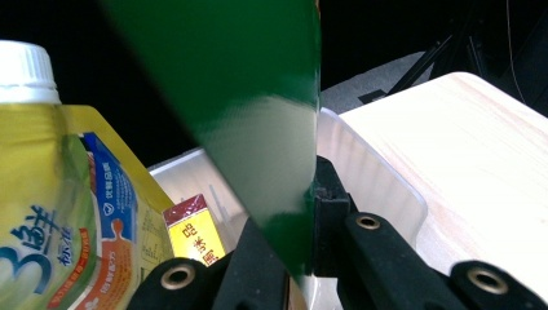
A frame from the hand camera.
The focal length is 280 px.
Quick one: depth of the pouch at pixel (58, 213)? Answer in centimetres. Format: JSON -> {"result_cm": 11.4}
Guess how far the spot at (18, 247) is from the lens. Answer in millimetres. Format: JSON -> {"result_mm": 98}
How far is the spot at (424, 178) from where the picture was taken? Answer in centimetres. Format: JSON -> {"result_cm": 28.7}
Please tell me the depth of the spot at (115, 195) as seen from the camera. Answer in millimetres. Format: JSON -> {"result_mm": 158}
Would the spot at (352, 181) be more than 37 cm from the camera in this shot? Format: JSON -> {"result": false}
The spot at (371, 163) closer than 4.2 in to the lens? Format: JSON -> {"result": false}
